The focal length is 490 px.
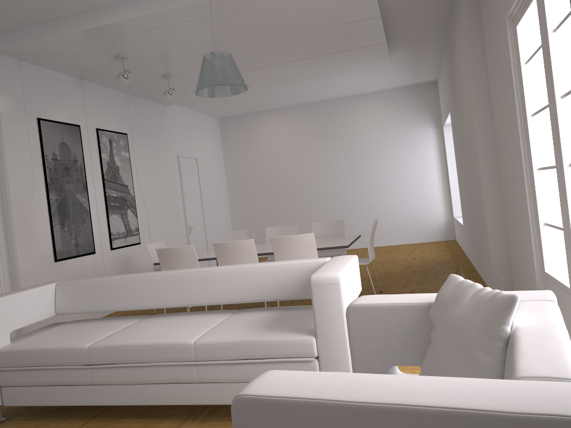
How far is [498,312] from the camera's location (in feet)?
4.88

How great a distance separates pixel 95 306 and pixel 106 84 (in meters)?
4.52

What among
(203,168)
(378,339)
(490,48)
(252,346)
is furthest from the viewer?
(203,168)

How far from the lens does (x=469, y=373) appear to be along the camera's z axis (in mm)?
1508

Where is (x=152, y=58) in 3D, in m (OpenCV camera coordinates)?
(-1.72, -1.88, 6.39)

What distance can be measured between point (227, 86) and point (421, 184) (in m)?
7.59

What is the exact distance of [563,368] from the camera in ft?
3.64

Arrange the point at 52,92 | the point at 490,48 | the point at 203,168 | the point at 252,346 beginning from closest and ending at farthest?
the point at 252,346
the point at 490,48
the point at 52,92
the point at 203,168

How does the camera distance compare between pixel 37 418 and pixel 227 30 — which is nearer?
pixel 37 418

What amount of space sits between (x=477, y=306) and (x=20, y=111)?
579 cm

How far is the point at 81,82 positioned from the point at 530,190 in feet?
19.4

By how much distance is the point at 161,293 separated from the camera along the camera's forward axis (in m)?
3.71

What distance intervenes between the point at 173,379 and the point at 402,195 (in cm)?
884

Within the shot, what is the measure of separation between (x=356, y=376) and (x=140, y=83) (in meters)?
7.09

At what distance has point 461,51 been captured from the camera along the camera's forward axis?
5.70 meters

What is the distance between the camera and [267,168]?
39.1 feet

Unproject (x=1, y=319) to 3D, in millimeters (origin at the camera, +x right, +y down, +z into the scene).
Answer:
(-1986, 807, 3455)

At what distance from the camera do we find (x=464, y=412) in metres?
0.98

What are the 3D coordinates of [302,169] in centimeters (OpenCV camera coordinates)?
(40, -82, 1168)

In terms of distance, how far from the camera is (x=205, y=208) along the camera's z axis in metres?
10.8

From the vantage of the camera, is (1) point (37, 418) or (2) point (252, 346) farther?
(1) point (37, 418)

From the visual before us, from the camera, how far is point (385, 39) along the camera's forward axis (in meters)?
6.76

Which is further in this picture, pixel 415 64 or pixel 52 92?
pixel 415 64
